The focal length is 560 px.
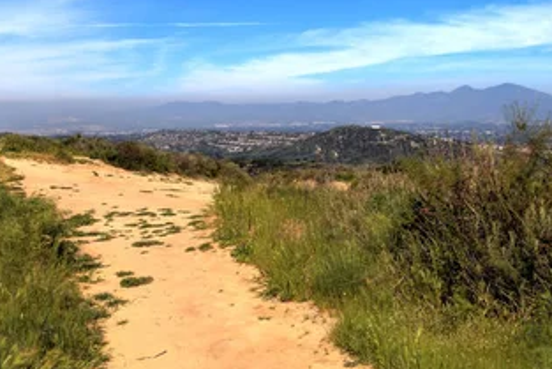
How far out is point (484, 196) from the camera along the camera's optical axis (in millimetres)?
7187

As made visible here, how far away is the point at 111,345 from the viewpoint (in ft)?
21.1

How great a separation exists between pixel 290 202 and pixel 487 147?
4.58m

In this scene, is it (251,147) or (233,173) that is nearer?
(233,173)

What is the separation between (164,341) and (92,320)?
3.71ft

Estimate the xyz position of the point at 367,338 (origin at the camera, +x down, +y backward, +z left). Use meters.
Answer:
(1.53, -6.03, -0.90)

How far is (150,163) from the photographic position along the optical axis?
2698 cm

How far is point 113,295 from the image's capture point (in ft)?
26.7

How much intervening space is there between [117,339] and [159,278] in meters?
2.45

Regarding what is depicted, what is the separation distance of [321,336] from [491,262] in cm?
203

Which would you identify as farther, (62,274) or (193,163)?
(193,163)

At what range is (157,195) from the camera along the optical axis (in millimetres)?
17099

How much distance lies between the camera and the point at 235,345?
257 inches

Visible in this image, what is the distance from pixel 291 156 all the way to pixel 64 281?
105 feet

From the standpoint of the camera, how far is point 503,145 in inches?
305

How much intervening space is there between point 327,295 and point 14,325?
3825mm

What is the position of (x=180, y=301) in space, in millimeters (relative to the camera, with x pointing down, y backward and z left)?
(1632, -8007, 1371)

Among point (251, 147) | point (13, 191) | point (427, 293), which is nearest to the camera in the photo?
point (427, 293)

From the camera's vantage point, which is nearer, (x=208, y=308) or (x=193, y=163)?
(x=208, y=308)

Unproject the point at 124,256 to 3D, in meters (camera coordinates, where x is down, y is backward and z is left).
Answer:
(1.33, -10.22, 2.82)

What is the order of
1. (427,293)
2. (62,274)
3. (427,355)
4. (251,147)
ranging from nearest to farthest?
(427,355) < (427,293) < (62,274) < (251,147)

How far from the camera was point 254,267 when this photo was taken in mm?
9325

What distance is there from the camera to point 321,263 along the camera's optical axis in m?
7.90
